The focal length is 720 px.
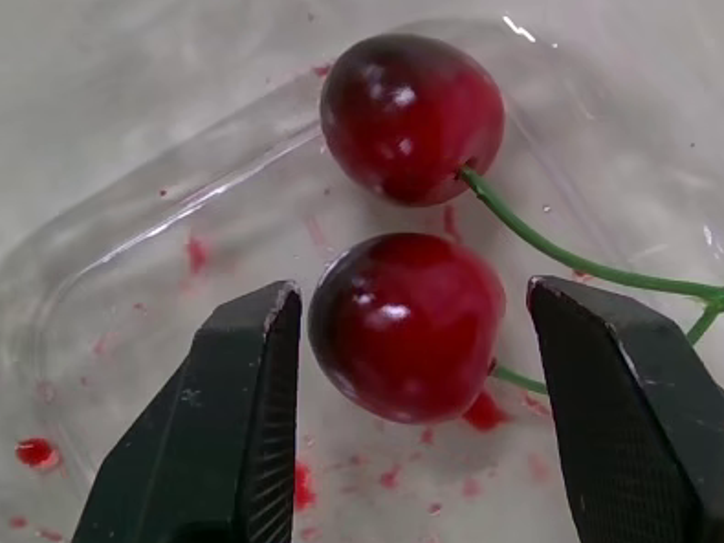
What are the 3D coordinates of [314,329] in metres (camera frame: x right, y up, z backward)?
(-0.007, -0.008, -0.108)

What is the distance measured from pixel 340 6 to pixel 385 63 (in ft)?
0.105

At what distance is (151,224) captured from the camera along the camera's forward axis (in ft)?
0.417

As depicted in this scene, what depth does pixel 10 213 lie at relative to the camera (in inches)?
4.99

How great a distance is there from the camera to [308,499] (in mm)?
125

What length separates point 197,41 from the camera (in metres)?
0.132

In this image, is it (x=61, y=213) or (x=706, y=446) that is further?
(x=61, y=213)

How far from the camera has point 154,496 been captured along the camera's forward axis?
2.39 inches

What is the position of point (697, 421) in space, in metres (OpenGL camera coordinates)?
(0.030, -0.013, -0.065)

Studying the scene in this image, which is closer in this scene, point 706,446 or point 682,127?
point 706,446

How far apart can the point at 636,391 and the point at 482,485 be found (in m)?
0.062

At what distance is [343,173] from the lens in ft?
0.424

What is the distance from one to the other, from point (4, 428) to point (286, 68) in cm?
8.0

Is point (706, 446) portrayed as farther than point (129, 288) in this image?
No

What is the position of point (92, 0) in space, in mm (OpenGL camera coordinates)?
(-51, 51, -132)

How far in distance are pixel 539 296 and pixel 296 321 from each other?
0.033 meters

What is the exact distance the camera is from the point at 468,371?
0.108 meters

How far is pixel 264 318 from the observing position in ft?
0.272

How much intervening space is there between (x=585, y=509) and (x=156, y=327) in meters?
0.077

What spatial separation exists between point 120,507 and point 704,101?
12.2 cm

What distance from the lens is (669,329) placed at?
0.252ft
